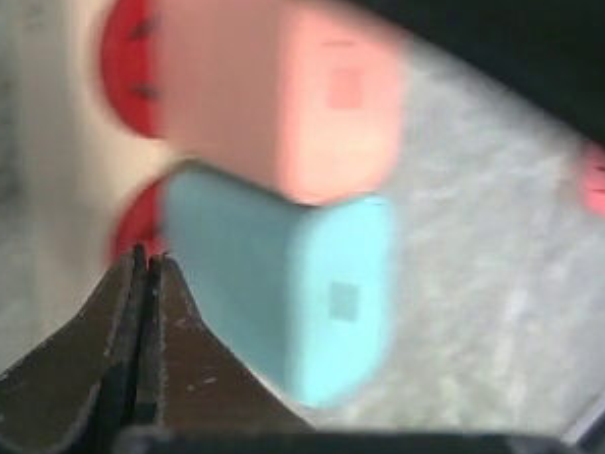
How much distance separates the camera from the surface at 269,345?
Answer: About 6.3 in.
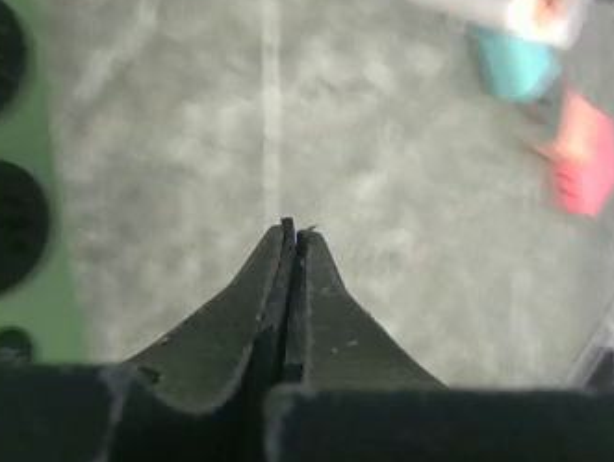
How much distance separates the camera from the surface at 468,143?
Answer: About 15.9 in.
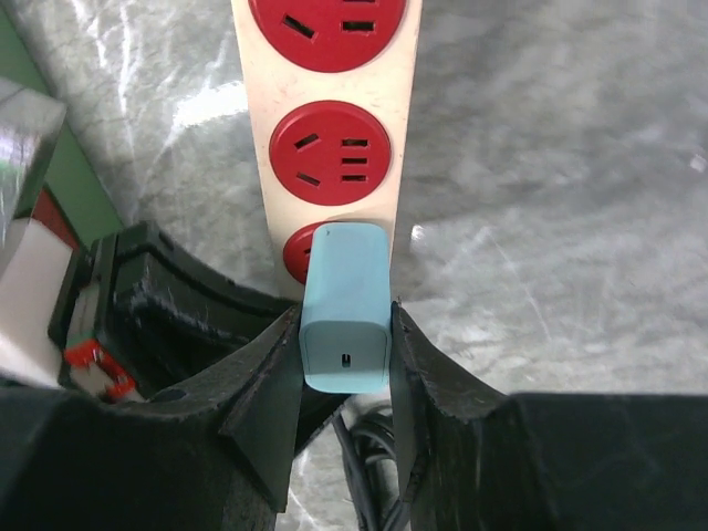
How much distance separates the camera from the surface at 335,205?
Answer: About 5.9 in.
